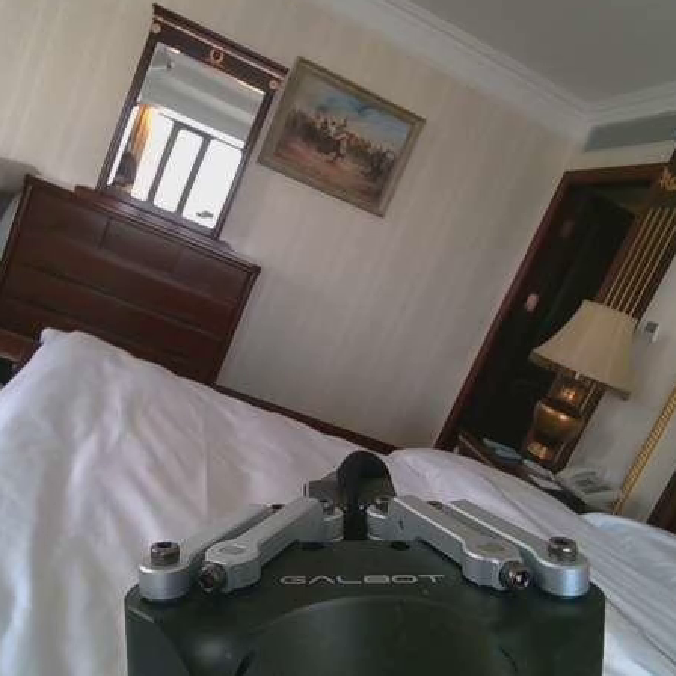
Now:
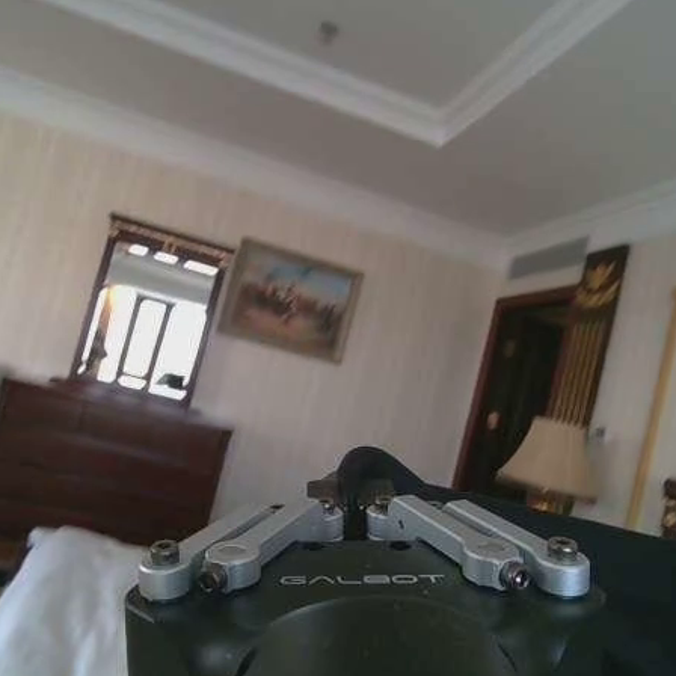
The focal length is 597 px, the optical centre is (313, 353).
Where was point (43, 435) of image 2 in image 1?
[64, 243]
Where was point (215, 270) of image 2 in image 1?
[262, 94]
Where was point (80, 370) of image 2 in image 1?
[109, 181]
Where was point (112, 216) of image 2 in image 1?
[156, 8]
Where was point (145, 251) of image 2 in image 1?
[189, 61]
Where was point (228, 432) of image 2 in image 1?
[256, 270]
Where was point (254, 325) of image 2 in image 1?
[297, 160]
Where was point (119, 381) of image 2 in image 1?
[149, 203]
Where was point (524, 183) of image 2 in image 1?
[635, 30]
